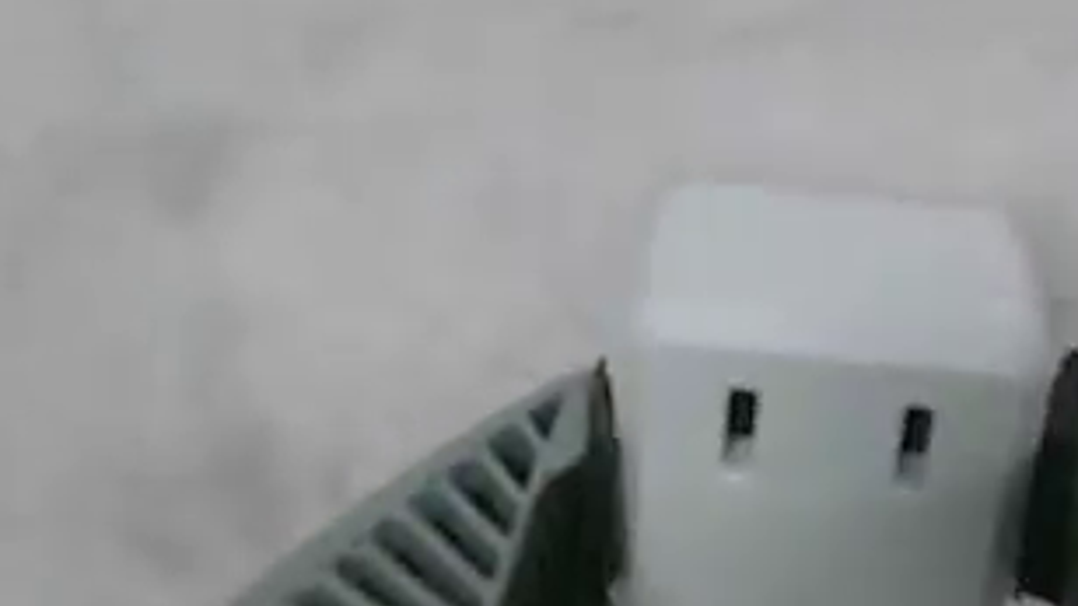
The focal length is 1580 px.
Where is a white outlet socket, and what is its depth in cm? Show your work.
Pixel: (824, 499)
Opposite edges: (628, 495), (1015, 533)
Apparent size = sqrt((1015 - 628)**2 + (533 - 495)**2) = 389 px
Physical size ~ 2.7 cm
Distance from the camera = focal length * physical size / apparent size = 1580 * 2.7 / 389 = 11.0 cm
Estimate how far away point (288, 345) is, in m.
0.131
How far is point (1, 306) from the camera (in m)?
0.130
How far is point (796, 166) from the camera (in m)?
0.123
